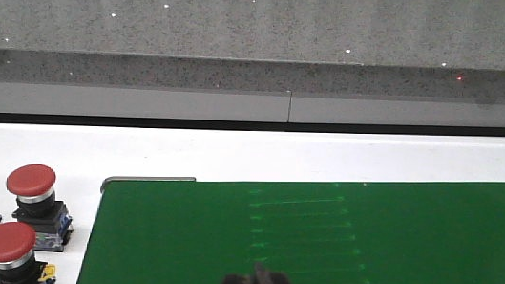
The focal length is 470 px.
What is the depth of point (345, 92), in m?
0.56
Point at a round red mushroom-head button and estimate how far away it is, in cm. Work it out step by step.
Pixel: (32, 180)
Edges: (7, 180), (54, 180)
Apparent span = 54 - 7 = 47 px
Actual span ~ 3.7 cm
Distance = focal length * actual span / apparent span = 470 * 3.7 / 47 = 37.0 cm
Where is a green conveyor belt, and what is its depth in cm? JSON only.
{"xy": [382, 255], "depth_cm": 35.2}
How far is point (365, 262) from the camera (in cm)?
34.6
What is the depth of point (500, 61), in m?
0.55
